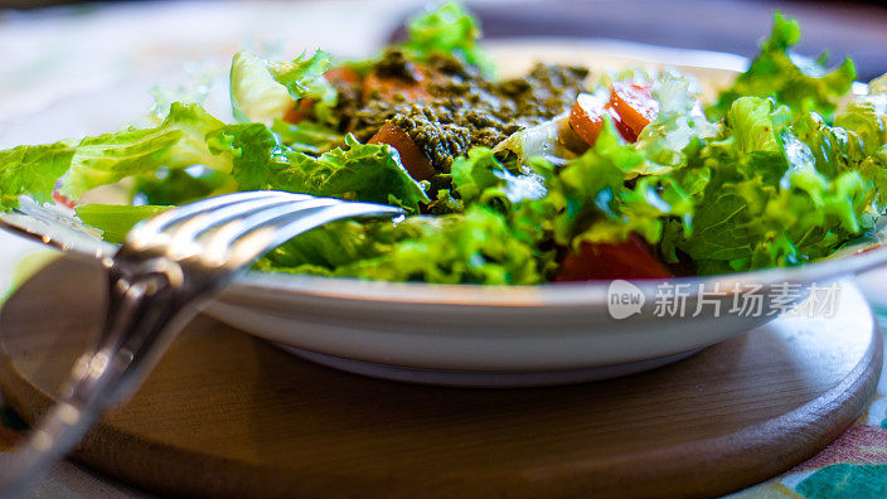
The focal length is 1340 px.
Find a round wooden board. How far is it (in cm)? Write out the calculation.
Location: (441, 436)
Edge pixels: (13, 405), (838, 430)
Size in the image = √((838 - 13)² + (430 - 405)²) = 825 px
Physical size ≈ 23.2 cm
Distance from the camera = focal length × physical size / size in the image = 1340 × 23.2 / 825 = 37.7 cm
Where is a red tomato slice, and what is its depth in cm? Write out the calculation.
Location: (612, 262)
Edge pixels: (558, 267), (665, 266)
Size in the image = √((665 - 558)² + (267 - 266)²) = 107 px
Physical size ≈ 3.0 cm
Distance from the camera = focal length × physical size / size in the image = 1340 × 3.0 / 107 = 37.6 cm
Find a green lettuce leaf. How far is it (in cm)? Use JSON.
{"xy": [111, 161], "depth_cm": 43.9}
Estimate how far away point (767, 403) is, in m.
0.386
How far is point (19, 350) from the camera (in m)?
0.423
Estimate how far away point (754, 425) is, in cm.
37.4
